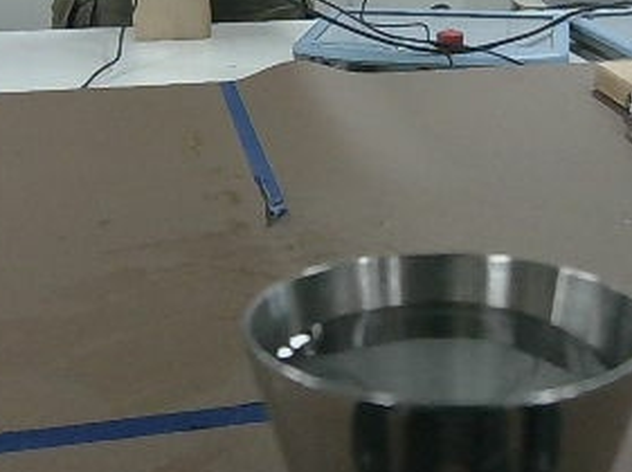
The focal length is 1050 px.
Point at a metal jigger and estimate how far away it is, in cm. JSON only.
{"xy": [513, 425], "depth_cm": 16.1}
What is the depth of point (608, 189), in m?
0.52
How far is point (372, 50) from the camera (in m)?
1.12
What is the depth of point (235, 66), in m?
1.18
